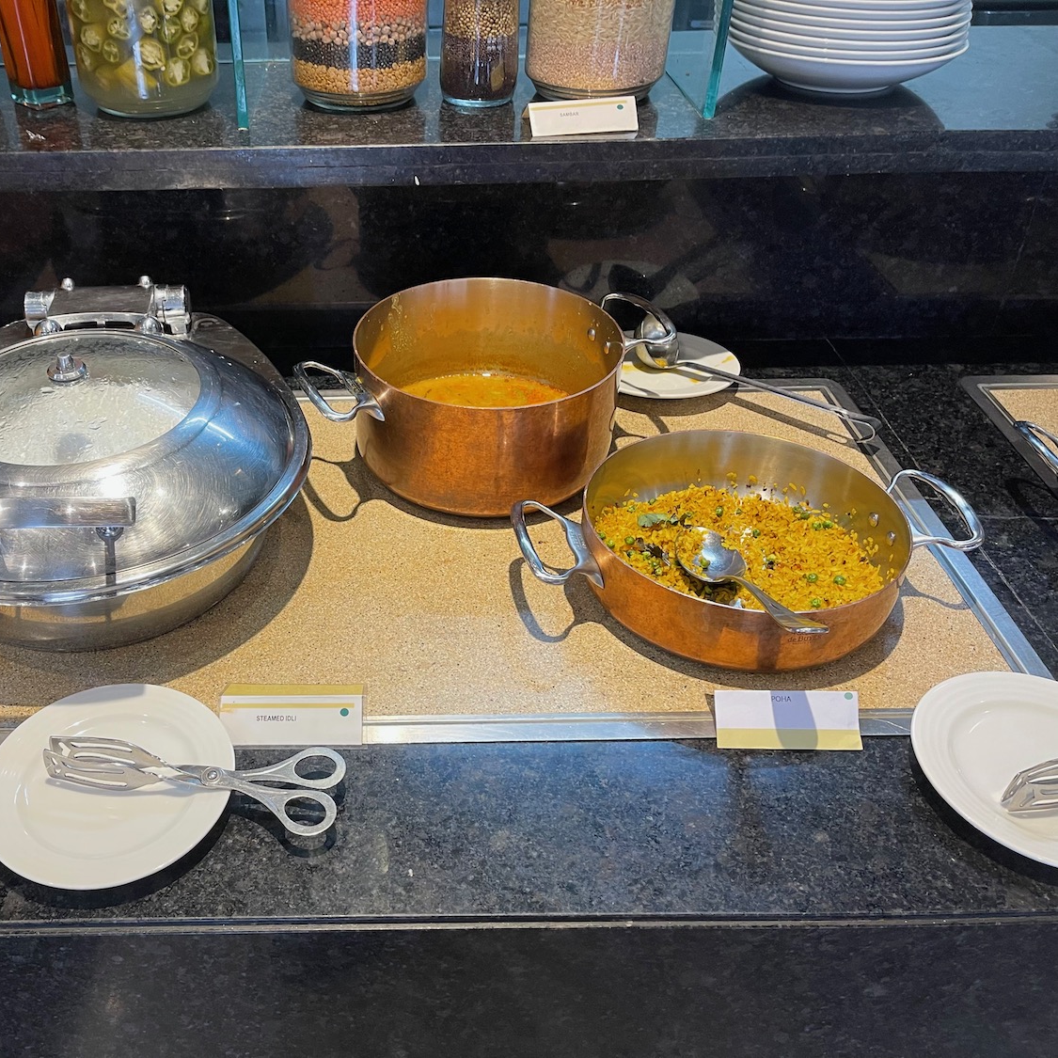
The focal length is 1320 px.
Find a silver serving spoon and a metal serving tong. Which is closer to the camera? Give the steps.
Silver serving spoon: at (668, 358), depth ~ 140.4 cm
Metal serving tong: at (154, 769), depth ~ 97.4 cm
Comparison: 97.4 < 140.4
Closer: metal serving tong
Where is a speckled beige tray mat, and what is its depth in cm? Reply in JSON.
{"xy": [411, 614], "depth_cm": 113.1}
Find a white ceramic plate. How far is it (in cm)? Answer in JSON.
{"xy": [101, 818], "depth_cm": 95.6}
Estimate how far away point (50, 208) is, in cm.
139.0
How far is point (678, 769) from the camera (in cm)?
100.0
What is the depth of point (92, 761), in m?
0.964
